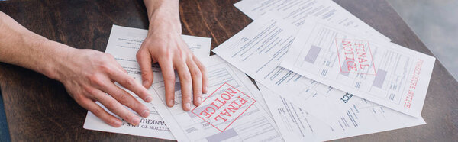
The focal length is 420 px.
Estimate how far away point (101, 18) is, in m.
0.86
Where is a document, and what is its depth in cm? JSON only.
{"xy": [362, 66], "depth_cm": 85.2}
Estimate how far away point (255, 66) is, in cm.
83.4
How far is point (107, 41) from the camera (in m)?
0.83
